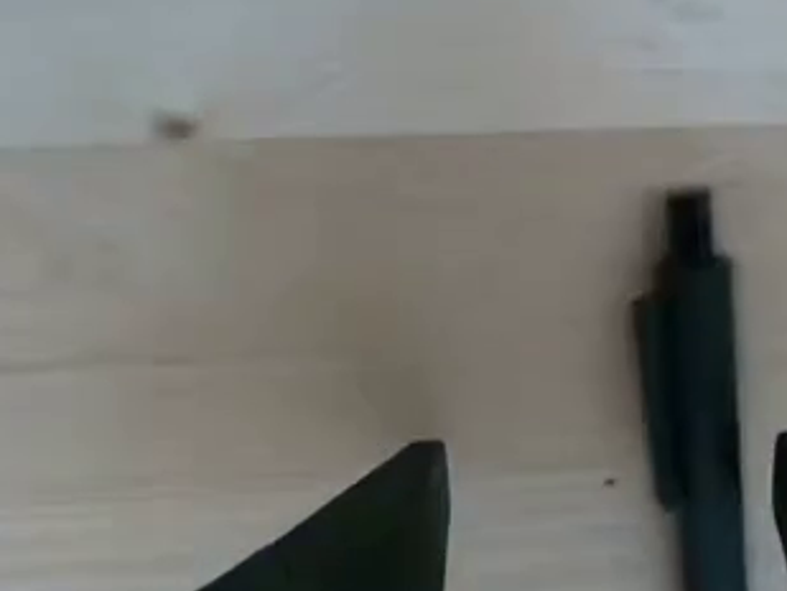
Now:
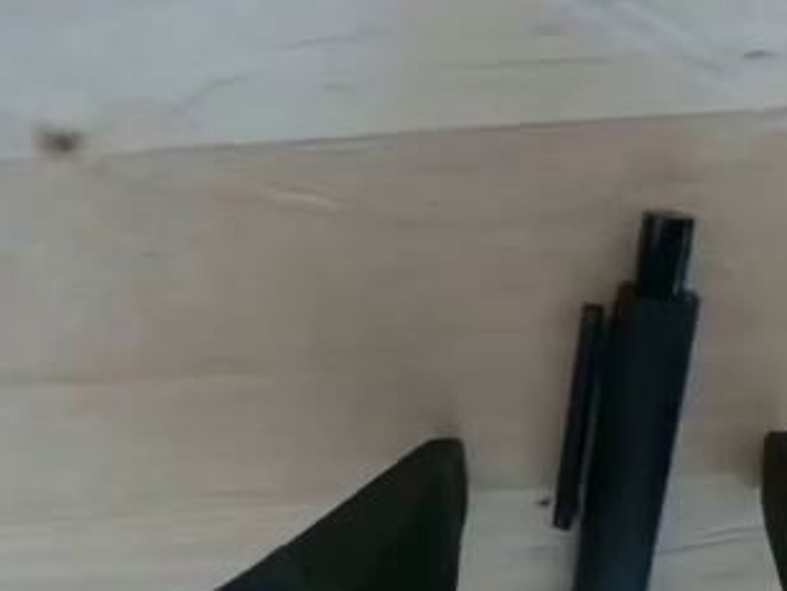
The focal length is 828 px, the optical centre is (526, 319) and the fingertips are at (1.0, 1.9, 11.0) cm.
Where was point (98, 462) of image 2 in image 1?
[168, 441]
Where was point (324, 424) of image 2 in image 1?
[379, 410]
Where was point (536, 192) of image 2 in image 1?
[613, 193]
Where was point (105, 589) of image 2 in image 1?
[161, 569]
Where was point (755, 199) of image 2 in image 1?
out of view
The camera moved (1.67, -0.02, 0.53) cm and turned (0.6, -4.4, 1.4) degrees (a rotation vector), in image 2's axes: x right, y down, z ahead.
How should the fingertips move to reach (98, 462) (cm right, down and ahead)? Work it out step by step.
Match in image 1: (168, 441)
Lens distortion: small
With the camera's turn undone = (168, 441) rotated by (-0.6, 4.4, -1.4) degrees = (244, 454)
Parallax in x = 244 - 98 = 146 px
Pixels from centre = 244 - 526 = -282 px
Depth = (focal length * move right - pixels from centre * move ahead) / parallax = (828 * 1.67 - (-282) * 0.53) / 146 = (1382.76 - (-149.46)) / 146 = 1532.22 / 146 = 10.5 cm
Right of the camera = (x - centre x) * depth / focal length = (98 - 526) * 10.5 / 828 = -5.4 cm
Down from the camera = (y - centre y) * depth / focal length = (462 - 319) * 10.5 / 828 = 1.8 cm
Offset = (right, down, depth) - fingertips = (-5.4, 1.8, 10.5) - (1.0, 1.9, 11.0) = (-6.4, -0.1, -0.5) cm
If I closed now, would that point be between the fingertips? no
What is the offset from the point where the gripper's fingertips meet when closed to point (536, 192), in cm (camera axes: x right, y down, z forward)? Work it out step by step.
Match in image 1: (613, 193)
Lens distortion: small
With the camera's turn undone = (613, 193) rotated by (-0.6, 4.4, -1.4) degrees = (675, 198)
Parallax in x = 675 - 536 = 139 px
Pixels from centre = 675 - 526 = 149 px
Depth = (focal length * move right - pixels from centre * move ahead) / parallax = (828 * 1.67 - 149 * 0.53) / 139 = (1382.76 - 78.97) / 139 = 1303.79 / 139 = 9.4 cm
Right of the camera = (x - centre x) * depth / focal length = (536 - 526) * 9.4 / 828 = 0.1 cm
Down from the camera = (y - centre y) * depth / focal length = (192 - 319) * 9.4 / 828 = -1.4 cm
Offset = (right, down, depth) - fingertips = (0.1, -1.4, 9.4) - (1.0, 1.9, 11.0) = (-0.9, -3.3, -1.6) cm
If I closed now, would that point be between the fingertips? no
